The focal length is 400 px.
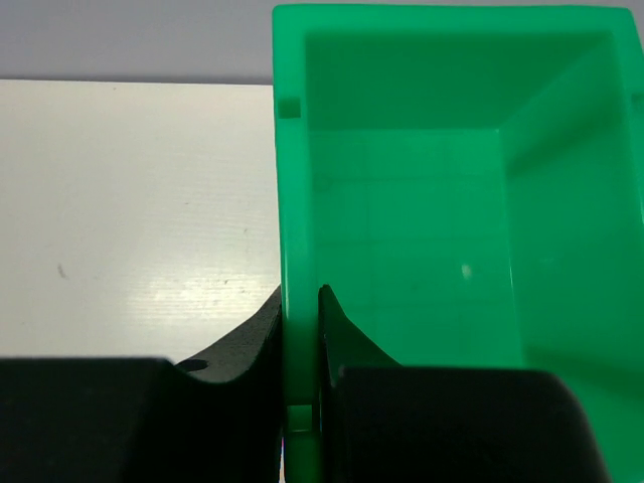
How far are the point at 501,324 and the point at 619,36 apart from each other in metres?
0.128

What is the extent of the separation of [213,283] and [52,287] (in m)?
0.130

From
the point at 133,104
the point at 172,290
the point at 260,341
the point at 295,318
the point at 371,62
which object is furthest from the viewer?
the point at 133,104

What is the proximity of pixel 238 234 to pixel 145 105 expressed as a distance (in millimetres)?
142

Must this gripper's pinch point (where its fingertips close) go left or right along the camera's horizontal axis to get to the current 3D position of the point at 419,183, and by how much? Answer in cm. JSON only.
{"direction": "right", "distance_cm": 5.6}

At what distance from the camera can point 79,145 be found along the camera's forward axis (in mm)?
332

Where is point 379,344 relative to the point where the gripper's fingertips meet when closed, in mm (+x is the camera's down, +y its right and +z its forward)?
(31, 35, 42)

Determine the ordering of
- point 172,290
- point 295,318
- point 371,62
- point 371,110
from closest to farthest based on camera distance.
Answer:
point 295,318
point 371,62
point 371,110
point 172,290

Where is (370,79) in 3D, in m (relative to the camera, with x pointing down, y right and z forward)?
(-0.067, 0.020, 0.160)

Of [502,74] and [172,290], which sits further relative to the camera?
[172,290]

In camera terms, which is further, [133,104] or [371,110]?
[133,104]

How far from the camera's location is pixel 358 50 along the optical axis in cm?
14.2

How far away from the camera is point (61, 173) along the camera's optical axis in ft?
1.078

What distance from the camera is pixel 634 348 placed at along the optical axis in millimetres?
135

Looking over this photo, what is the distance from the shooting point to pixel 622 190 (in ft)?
0.444

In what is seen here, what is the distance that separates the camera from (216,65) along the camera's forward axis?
322 mm

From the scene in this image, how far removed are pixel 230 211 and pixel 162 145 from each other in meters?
0.084

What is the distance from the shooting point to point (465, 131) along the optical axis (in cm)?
20.3

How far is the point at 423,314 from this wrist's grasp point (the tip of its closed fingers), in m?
0.074

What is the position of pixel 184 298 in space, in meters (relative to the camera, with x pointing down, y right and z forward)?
(0.043, -0.108, 0.314)

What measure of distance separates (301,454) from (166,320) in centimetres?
23.8

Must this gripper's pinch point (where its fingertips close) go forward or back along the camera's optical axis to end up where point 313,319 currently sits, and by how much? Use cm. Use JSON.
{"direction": "back", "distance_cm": 3.7}

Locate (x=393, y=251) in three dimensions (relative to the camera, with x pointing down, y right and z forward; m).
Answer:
(0.004, 0.037, 0.196)

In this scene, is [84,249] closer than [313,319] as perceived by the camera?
No

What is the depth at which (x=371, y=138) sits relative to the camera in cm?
20.1

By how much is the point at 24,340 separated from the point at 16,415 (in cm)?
35.1

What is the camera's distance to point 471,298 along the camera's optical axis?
197 millimetres
